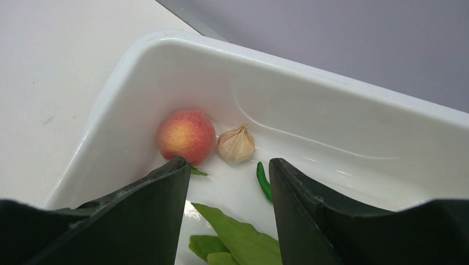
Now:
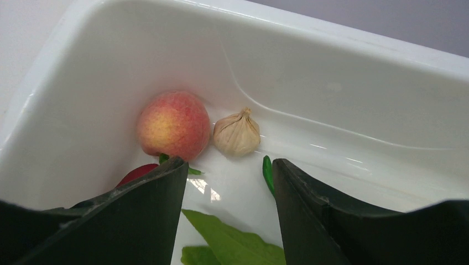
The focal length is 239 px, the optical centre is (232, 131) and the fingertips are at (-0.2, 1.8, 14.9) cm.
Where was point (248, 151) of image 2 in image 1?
[245, 158]
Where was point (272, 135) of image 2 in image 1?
[264, 146]
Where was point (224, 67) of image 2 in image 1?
[229, 92]
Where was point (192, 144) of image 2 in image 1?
[203, 150]
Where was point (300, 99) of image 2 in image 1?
[285, 117]
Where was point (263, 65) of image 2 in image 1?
[258, 91]
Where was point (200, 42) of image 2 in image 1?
[213, 74]
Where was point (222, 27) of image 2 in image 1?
[230, 65]
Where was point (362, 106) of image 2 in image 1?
[331, 124]
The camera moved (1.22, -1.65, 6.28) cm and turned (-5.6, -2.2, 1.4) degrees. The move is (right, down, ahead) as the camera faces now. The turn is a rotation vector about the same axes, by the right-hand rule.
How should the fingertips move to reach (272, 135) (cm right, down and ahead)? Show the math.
Same point in image 1: (264, 146)
Lens distortion: small
Without the rotation = (264, 146) rotated by (5.6, 2.2, -1.4) degrees = (273, 122)
Disparity in y = 122 - 135 = -13 px
Pixels from centre = 122 - 131 = -9 px
Depth = (focal length * move down - pixels from centre * move ahead) / disparity = (239 * (-1.65) - (-9) * 6.28) / (-13) = (-394.35 - (-56.52)) / (-13) = -337.83 / (-13) = 26.0 cm
Right of the camera = (x - centre x) * depth / focal length = (272 - 232) * 26.0 / 239 = 4.4 cm
Down from the camera = (y - centre y) * depth / focal length = (135 - 131) * 26.0 / 239 = 0.4 cm
From the fingertips = (right, down, depth) - fingertips = (4.4, 0.4, 26.0) - (-0.2, 1.8, 14.9) = (4.6, -1.4, 11.1) cm
Would the fingertips close on that exact spot? no
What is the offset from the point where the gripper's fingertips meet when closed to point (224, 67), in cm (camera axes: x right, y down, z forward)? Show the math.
Same point in image 1: (229, 92)
Lens distortion: small
Without the rotation = (229, 92) rotated by (5.6, 2.2, -1.4) degrees = (237, 68)
Disparity in x = 237 - 224 = 13 px
Pixels from centre = 237 - 232 = 5 px
Depth = (focal length * move right - pixels from centre * move ahead) / disparity = (239 * 1.22 - 5 * 6.28) / 13 = (291.58 - 31.4) / 13 = 260.18 / 13 = 20.0 cm
Right of the camera = (x - centre x) * depth / focal length = (224 - 232) * 20.0 / 239 = -0.7 cm
Down from the camera = (y - centre y) * depth / focal length = (67 - 131) * 20.0 / 239 = -5.4 cm
From the fingertips = (right, down, depth) - fingertips = (-0.7, -5.4, 20.0) - (-0.2, 1.8, 14.9) = (-0.5, -7.2, 5.1) cm
Would the fingertips close on that exact spot? no
